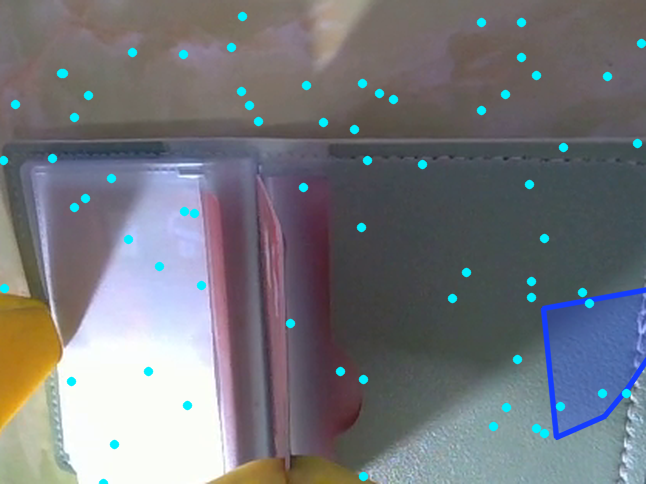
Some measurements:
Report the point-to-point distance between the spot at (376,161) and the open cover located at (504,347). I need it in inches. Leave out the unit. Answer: 1.7
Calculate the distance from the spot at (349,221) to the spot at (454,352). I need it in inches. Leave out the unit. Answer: 1.3
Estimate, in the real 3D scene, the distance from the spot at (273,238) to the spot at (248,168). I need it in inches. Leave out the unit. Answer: 0.6
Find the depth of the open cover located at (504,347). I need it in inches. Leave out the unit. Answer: 4.4
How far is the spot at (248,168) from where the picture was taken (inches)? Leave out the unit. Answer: 5.0
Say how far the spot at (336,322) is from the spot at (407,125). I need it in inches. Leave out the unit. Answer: 1.7
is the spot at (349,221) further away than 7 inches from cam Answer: no
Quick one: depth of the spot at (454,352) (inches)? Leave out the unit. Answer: 4.6
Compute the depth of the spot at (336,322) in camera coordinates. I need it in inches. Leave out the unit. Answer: 4.9
